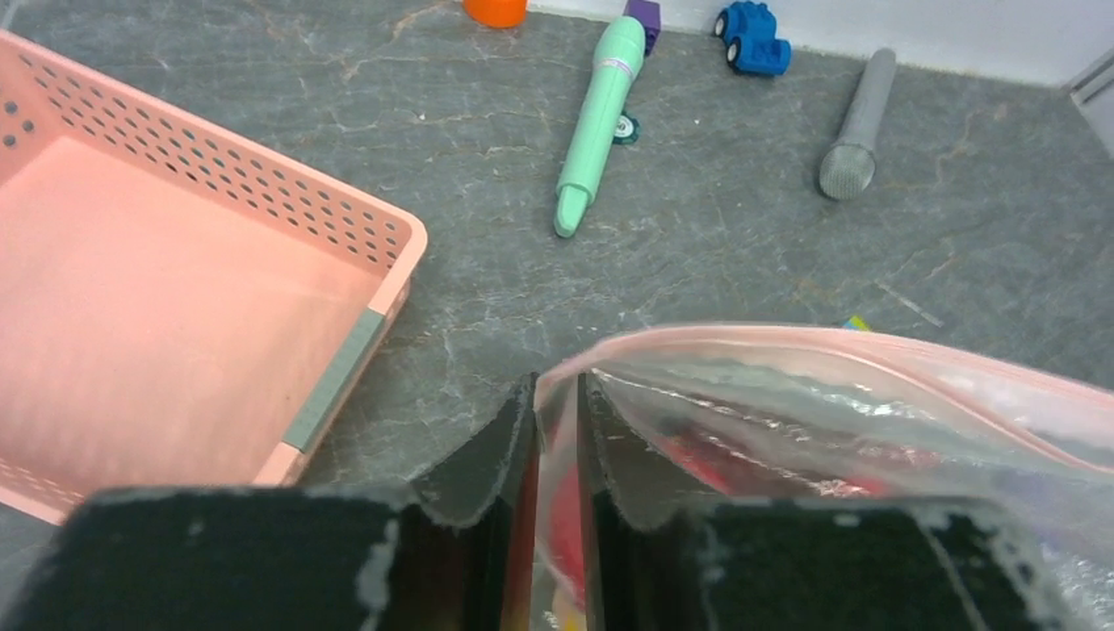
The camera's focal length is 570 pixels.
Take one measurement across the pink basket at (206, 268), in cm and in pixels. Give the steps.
Physical size ≈ 21.5 cm
Edge pixels: (45, 520), (219, 128)
Size in pixels = √((219 - 45)² + (520 - 128)²) = 429 px
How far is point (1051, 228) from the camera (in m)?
0.585
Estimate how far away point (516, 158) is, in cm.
47.2
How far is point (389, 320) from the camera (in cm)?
36.0
